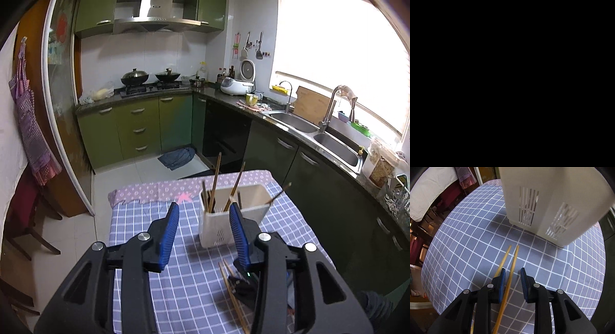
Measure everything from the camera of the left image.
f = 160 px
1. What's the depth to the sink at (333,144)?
Approx. 84.4 centimeters.
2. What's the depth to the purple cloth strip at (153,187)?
Approx. 51.7 centimeters.
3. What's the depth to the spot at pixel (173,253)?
Approx. 34.1 centimeters.
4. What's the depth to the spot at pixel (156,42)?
Approx. 146.8 centimeters.
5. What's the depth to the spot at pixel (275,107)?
Approx. 124.6 centimeters.
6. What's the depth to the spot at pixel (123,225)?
Approx. 38.6 centimeters.
